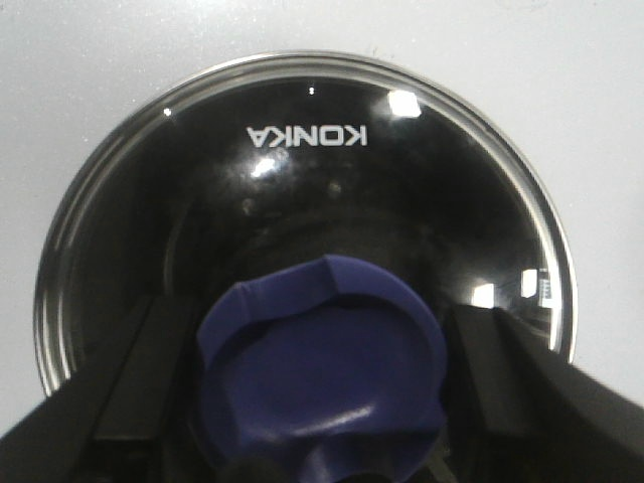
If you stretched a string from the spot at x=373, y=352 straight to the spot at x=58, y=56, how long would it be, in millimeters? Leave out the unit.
237
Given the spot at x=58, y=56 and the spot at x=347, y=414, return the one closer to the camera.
spot at x=347, y=414
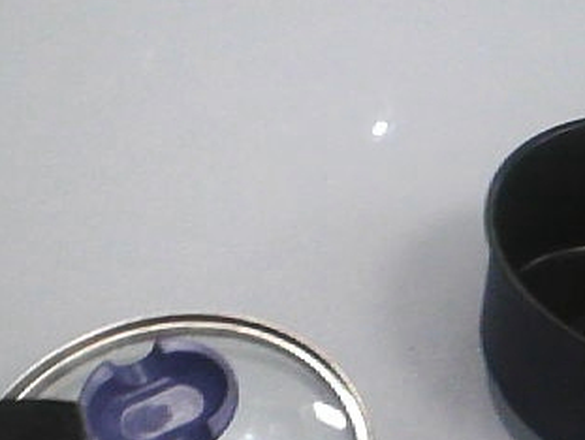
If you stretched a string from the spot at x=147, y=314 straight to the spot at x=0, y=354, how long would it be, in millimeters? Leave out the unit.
71
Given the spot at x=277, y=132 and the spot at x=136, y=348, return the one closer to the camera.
spot at x=136, y=348
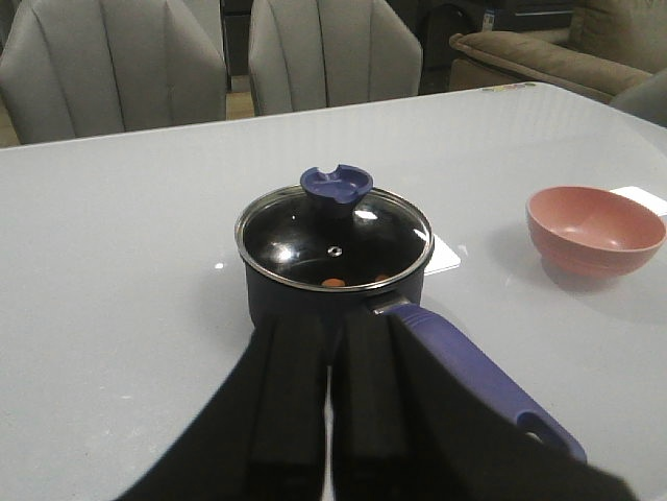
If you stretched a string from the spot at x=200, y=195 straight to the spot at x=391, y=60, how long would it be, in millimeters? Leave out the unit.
879
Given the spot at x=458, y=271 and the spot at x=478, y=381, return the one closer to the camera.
spot at x=478, y=381
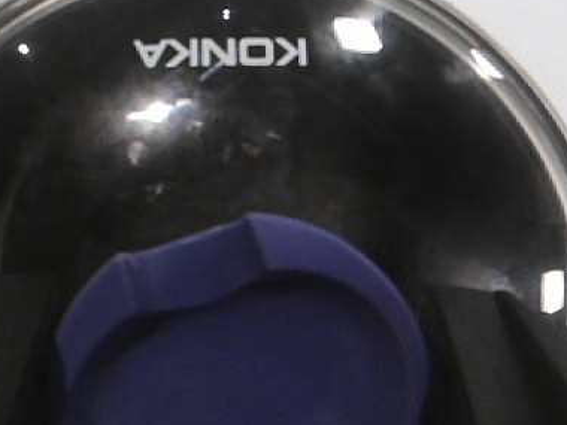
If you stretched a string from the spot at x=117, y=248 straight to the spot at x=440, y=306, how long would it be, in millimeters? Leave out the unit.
74
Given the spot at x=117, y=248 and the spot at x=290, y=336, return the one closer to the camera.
spot at x=290, y=336
